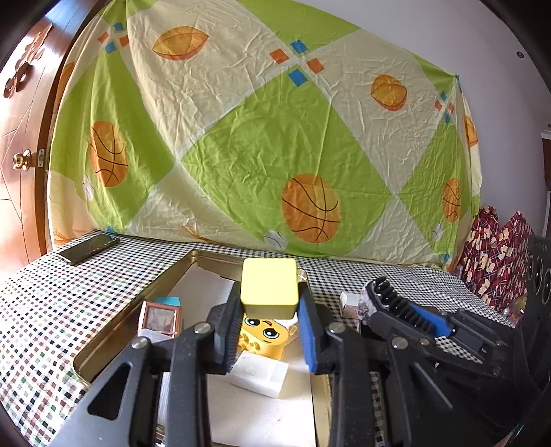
**If someone wrongly assumed the yellow toy brick at (268, 280) and the dark phone were equally far from the camera, would they underestimate or overestimate how big the yellow toy brick at (268, 280) is compared with the dark phone?**
Overestimate.

**One statement says the dark phone is right of the image centre; another says it is left. Which should be rejected, the second or the first?**
The first.

**Should someone behind the camera, looking the same way, grab the dark phone with their left or right hand if they want to reach across their body?**
Right.

**To get the dark phone sharp after focusing on the yellow toy brick at (268, 280), would the focus have to move closer in?**
No.

